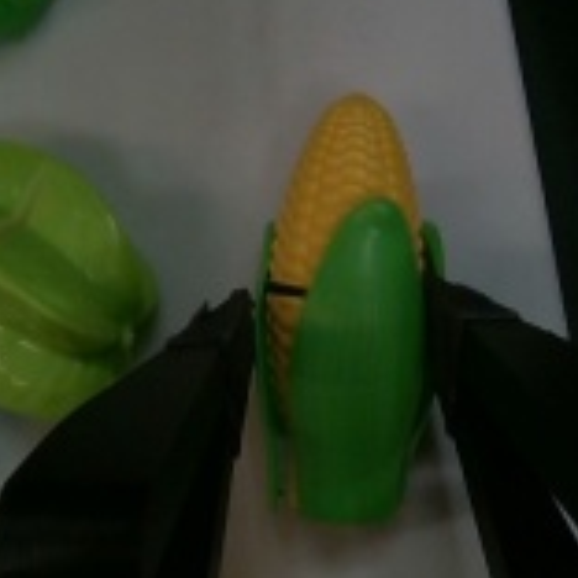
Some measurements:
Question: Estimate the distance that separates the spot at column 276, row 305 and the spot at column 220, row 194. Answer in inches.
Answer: It's about 1.9 in.

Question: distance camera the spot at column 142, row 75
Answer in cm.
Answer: 18.1 cm from the camera.

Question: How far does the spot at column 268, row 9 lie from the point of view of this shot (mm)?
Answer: Approximately 179 mm.

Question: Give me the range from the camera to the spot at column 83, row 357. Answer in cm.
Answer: Estimated at 14.9 cm.

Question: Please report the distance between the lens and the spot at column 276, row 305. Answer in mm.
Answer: I'd estimate 138 mm.

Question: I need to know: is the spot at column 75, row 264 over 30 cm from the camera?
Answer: no

